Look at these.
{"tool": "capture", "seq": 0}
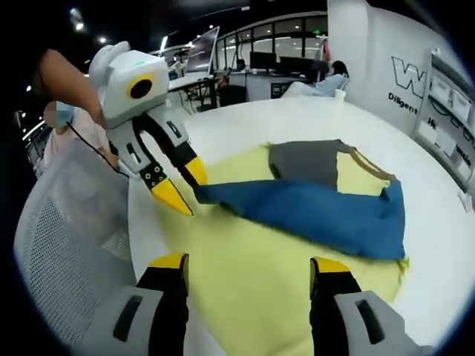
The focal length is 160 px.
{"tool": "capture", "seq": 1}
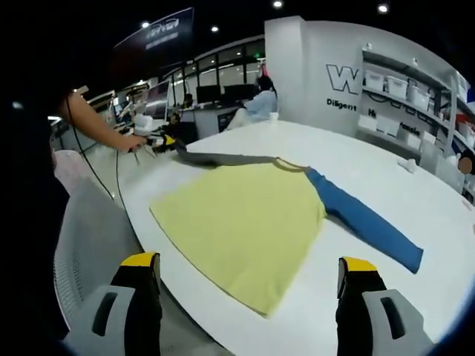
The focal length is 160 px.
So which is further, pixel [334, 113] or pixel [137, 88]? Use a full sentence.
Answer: Between pixel [334, 113] and pixel [137, 88], the object deeper in the scene is pixel [137, 88].
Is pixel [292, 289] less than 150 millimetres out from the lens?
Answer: no
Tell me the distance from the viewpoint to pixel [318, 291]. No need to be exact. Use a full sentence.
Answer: The depth of pixel [318, 291] is 183 millimetres.
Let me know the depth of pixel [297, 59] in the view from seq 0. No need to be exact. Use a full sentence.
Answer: Along the camera's viewing axis, pixel [297, 59] in the view from seq 0 is 2248 millimetres out.
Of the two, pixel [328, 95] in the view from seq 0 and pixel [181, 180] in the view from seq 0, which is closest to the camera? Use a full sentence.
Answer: Measured from the camera, the closer of pixel [328, 95] in the view from seq 0 and pixel [181, 180] in the view from seq 0 is pixel [181, 180] in the view from seq 0.
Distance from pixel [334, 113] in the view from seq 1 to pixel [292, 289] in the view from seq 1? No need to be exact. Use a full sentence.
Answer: The straight-line distance between pixel [292, 289] in the view from seq 1 and pixel [334, 113] in the view from seq 1 is 2728 millimetres.
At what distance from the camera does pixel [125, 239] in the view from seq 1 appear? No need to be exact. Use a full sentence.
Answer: The camera sees pixel [125, 239] in the view from seq 1 at a depth of 267 millimetres.
